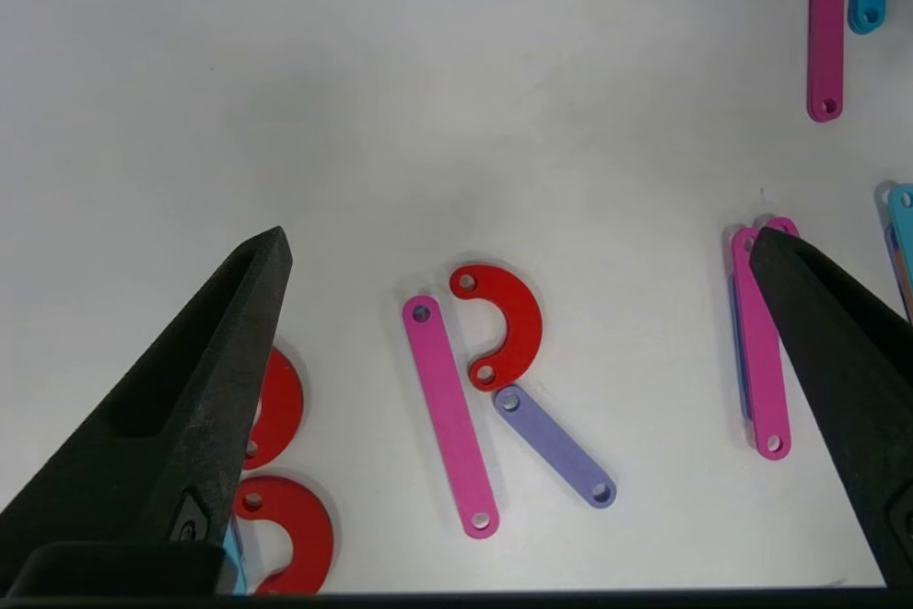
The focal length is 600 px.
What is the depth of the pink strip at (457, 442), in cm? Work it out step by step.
Actual size ≈ 13.1 cm
Edges: (416, 297), (485, 537)
Size in the image = √((485 - 416)² + (537 - 297)²) = 250 px
Distance = focal length · actual size / size in the image = 600 · 13.1 / 250 = 31.4 cm
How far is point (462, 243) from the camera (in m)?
0.33
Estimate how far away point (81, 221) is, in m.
0.31
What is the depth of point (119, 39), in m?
0.32
